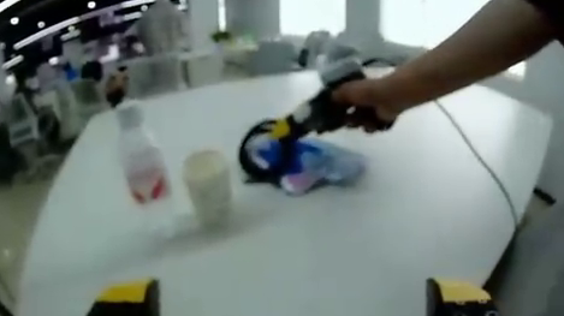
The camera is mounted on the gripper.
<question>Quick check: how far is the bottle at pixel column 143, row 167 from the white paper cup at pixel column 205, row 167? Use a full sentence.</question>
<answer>The distance of the bottle at pixel column 143, row 167 from the white paper cup at pixel column 205, row 167 is about 3.1 inches.</answer>
